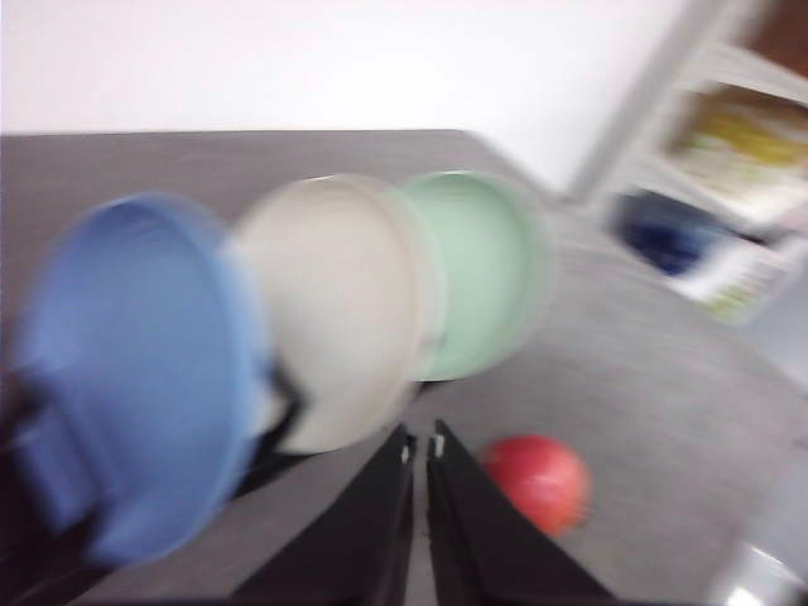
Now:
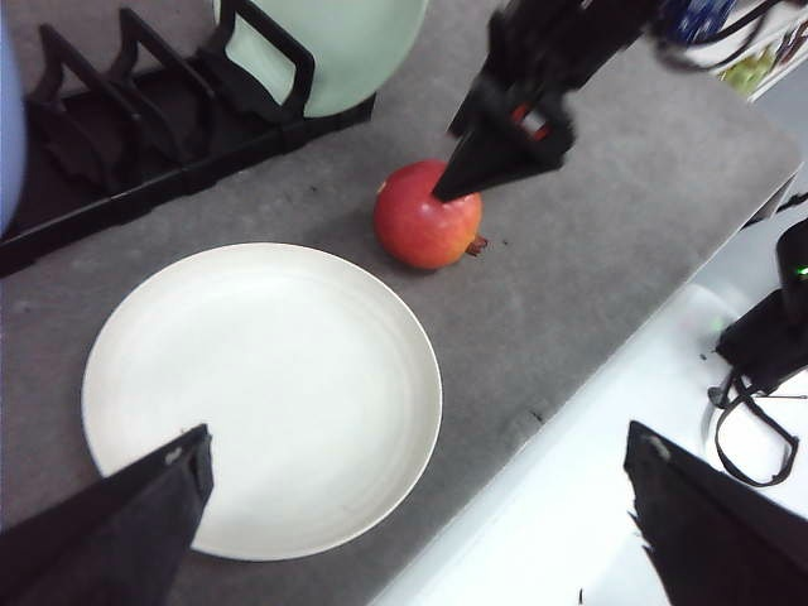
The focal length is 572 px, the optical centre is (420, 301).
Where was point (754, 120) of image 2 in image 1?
[782, 381]
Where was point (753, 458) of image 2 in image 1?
out of view
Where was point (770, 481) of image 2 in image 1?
out of view
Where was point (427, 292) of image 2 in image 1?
hidden
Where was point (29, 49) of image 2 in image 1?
hidden
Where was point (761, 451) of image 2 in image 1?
out of view
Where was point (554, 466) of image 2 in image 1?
out of view
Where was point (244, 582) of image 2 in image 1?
out of view
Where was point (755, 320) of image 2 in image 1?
out of view
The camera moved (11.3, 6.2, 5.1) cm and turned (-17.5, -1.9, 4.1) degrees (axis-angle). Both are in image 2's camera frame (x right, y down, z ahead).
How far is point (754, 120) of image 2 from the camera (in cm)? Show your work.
In image 1: (782, 381)
Lens distortion: small
With the camera's turn undone = (782, 381) rotated by (17.5, 1.9, -4.1) degrees = (812, 177)
Parallax in x = 812 − 754 = 58 px
Pixels from centre = 812 − 420 = 392 px
Depth = (focal length × move right − pixels from centre × move ahead) / parallax = (572 × 11.3 − 392 × 5.1) / 58 = (6463.6 − 1999.2) / 58 = 4464.4 / 58 = 77.0 cm
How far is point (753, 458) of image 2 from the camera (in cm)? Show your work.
In image 1: out of view, so can't triangulate
Depth by eye ≈ 44.2 cm
